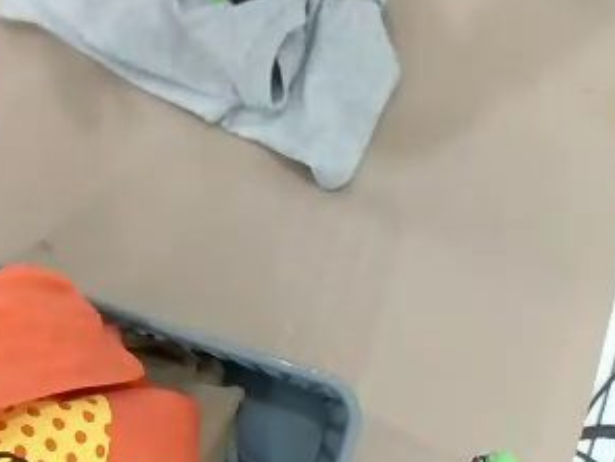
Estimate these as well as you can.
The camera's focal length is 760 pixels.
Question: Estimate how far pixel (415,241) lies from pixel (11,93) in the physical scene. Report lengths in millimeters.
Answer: 324 millimeters

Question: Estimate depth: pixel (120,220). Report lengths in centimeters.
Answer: 53.0 centimeters

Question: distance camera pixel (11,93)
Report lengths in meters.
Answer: 0.548 meters

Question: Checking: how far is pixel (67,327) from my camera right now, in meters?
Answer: 0.335 meters

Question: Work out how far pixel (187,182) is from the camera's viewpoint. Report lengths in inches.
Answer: 21.0 inches

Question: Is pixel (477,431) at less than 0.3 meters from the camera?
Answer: no

